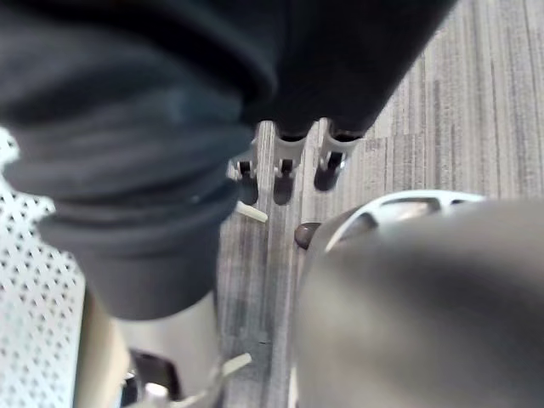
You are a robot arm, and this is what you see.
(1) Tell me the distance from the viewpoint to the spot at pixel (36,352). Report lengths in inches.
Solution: 7.9 in
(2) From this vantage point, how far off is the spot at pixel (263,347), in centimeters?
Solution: 59.2 cm
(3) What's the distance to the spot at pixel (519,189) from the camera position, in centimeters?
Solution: 46.2 cm
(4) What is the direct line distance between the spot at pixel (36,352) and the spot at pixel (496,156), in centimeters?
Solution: 71.4 cm
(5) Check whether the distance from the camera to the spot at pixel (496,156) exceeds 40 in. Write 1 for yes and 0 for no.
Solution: 0
